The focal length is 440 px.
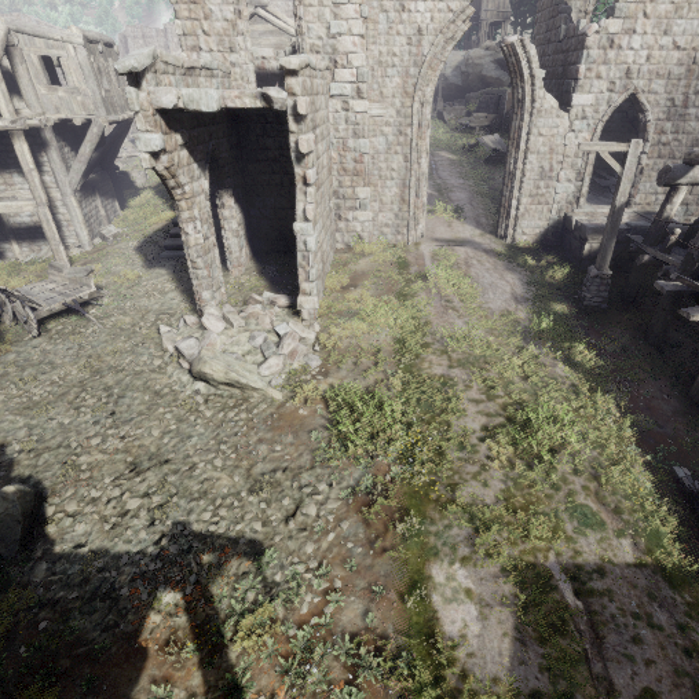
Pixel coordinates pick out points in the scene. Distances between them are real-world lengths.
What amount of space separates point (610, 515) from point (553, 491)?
3.17 feet

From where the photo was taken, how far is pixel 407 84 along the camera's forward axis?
14.5 meters

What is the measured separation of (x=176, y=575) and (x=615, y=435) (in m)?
8.63

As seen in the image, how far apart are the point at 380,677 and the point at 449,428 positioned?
459 cm

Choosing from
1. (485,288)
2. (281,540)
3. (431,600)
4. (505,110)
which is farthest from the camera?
(505,110)

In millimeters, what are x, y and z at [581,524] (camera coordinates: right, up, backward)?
(4037, -3036, -7479)

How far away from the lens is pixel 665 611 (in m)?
6.30

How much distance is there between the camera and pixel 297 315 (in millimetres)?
13447

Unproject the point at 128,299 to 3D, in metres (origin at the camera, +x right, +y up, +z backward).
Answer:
(-7.41, 1.73, -15.46)

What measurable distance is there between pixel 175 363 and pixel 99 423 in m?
2.20

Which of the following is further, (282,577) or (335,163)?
(335,163)

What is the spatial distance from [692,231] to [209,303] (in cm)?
1437

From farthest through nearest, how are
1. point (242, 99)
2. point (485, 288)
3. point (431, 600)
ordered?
point (485, 288), point (242, 99), point (431, 600)

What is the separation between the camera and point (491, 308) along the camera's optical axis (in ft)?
43.0

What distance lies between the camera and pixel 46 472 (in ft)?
30.8

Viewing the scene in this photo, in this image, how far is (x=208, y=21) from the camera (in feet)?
45.3

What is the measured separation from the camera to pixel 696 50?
13208 millimetres

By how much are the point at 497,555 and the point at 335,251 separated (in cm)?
1256

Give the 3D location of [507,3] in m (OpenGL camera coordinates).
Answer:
(17.07, 37.43, -44.91)

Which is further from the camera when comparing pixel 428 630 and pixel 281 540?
pixel 281 540

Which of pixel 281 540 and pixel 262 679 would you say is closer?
pixel 262 679

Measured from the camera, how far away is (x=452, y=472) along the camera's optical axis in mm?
8430

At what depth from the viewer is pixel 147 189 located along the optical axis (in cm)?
2898
